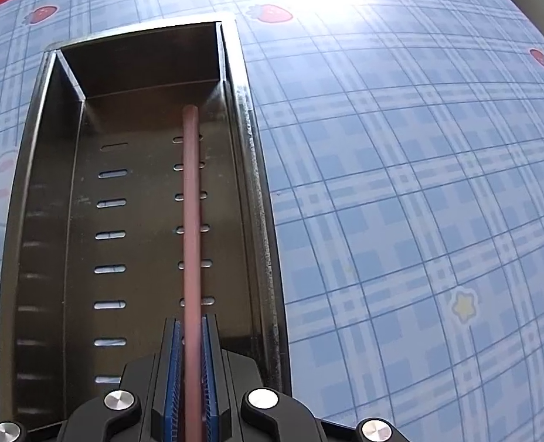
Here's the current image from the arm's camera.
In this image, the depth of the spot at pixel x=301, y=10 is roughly 8.8 inches.
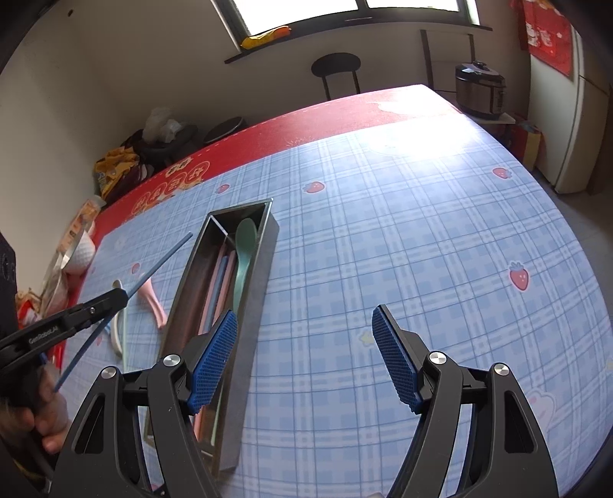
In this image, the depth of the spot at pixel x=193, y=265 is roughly 9.8 inches.
